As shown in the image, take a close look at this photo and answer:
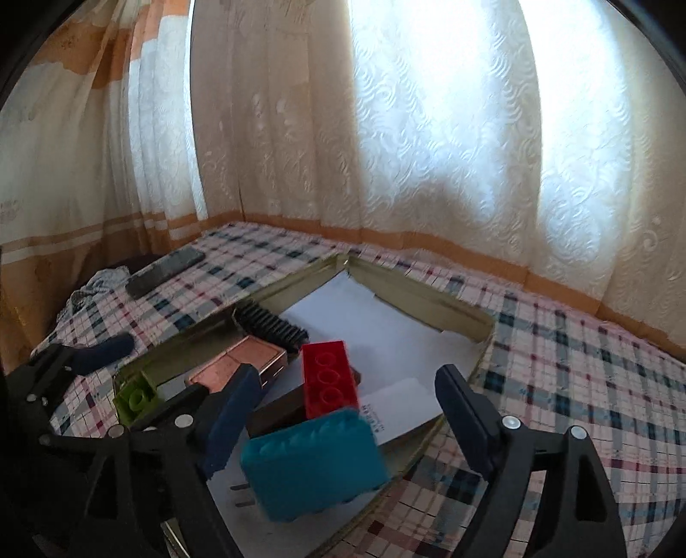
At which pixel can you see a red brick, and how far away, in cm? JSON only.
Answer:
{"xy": [328, 384], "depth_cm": 15.7}

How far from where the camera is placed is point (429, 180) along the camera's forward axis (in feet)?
1.187

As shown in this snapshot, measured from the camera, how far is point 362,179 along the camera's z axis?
380 millimetres

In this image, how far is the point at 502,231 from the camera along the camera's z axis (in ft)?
1.030

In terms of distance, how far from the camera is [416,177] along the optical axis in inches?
14.28

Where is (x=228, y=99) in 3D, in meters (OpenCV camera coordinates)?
(-0.250, -0.416, 0.401)

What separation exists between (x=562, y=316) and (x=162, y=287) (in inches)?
23.97

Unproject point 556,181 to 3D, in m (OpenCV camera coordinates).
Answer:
(0.269, -0.146, 0.232)

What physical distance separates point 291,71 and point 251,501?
1.785 ft

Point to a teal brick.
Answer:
(313, 463)

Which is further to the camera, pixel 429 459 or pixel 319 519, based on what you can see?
pixel 429 459

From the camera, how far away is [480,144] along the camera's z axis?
26.9cm

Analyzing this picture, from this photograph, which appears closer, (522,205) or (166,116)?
(522,205)

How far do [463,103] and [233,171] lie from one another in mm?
486

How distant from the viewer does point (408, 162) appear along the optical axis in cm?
34.8

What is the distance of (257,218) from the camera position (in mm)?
562

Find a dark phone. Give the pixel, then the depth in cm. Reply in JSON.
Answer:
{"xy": [164, 269], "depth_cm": 38.5}

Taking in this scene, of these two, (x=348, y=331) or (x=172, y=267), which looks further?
(x=172, y=267)

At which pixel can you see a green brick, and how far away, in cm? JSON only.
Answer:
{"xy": [136, 397], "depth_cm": 10.9}

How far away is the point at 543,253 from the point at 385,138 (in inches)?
10.92

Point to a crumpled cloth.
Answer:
(92, 292)

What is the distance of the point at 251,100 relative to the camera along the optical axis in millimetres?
385

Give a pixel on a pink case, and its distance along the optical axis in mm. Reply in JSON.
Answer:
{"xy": [251, 351], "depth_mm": 191}
